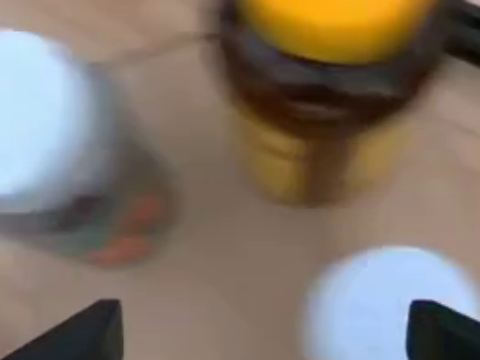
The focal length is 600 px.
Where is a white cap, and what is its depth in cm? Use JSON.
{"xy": [4, 120], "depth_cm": 16.3}
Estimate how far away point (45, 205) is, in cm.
17.3
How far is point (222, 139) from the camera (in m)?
0.275
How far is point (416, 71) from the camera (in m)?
0.161
